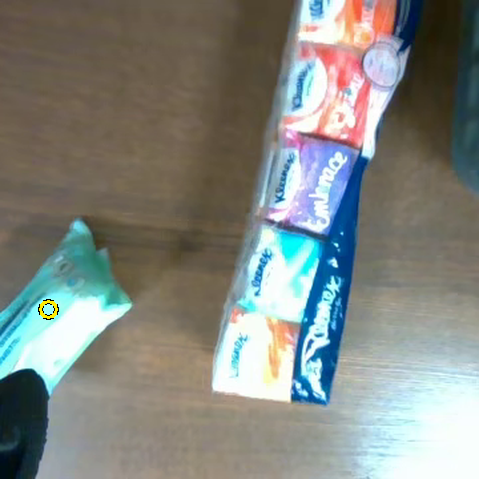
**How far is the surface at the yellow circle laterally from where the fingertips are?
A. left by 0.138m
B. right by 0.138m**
A. left by 0.138m

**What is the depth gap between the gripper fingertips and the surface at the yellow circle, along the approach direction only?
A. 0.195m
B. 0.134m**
B. 0.134m

